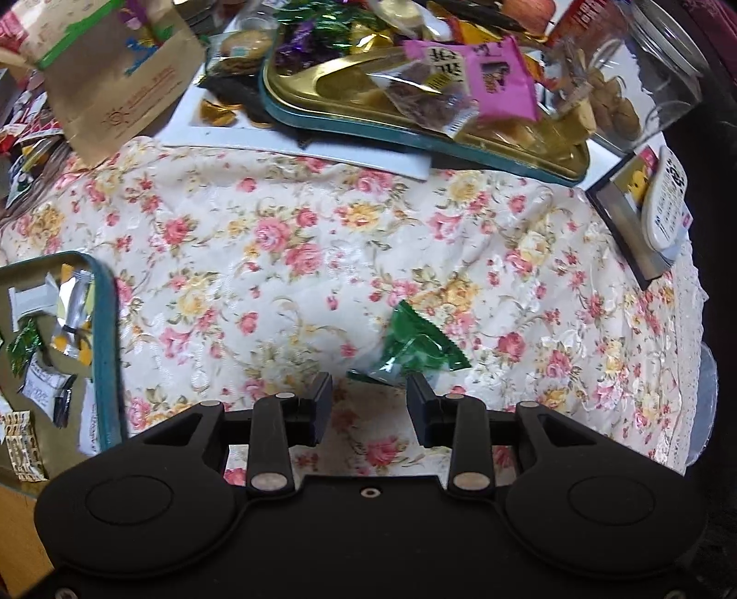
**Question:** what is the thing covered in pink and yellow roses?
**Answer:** it's a floral tablecloth spread over the table.

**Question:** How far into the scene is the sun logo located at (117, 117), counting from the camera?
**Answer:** ~7.7 inches

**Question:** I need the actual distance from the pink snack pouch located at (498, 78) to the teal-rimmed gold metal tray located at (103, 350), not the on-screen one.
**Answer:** ~13.8 inches

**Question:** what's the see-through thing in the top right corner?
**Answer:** a clear jar

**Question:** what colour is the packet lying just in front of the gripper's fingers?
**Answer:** green

